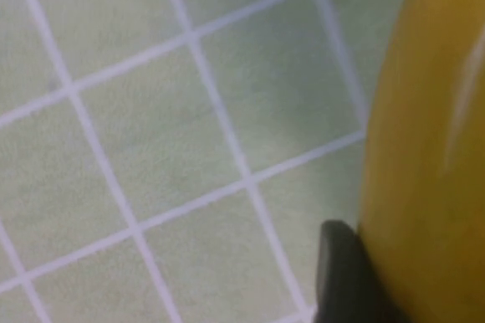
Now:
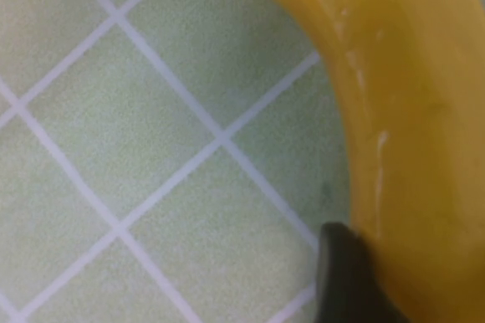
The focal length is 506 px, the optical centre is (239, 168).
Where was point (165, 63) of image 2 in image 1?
out of view
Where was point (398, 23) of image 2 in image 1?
out of view
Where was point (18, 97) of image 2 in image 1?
out of view
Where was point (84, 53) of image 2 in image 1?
out of view
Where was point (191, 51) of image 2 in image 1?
out of view
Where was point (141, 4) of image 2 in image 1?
out of view
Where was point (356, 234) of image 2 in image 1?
on the gripper
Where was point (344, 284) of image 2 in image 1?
on the gripper
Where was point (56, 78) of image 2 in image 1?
out of view
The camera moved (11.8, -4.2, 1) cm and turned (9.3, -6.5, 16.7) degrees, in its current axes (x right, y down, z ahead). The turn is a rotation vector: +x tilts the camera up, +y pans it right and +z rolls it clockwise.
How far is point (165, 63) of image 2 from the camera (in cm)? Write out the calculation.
Match in image 1: out of view, so can't triangulate
Depth ≈ 14.9 cm
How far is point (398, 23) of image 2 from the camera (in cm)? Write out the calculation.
Match in image 1: out of view, so can't triangulate
Depth ≈ 10.6 cm
